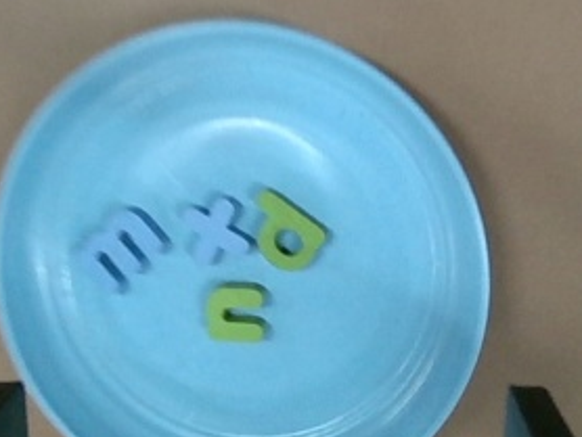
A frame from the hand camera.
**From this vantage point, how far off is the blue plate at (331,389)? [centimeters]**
34.8

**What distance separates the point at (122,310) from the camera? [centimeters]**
35.7

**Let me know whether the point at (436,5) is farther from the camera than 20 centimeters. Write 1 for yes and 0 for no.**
1

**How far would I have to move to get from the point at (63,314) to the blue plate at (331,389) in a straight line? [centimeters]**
11.8

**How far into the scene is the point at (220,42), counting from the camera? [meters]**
0.311

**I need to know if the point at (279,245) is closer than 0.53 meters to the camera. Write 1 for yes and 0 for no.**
1

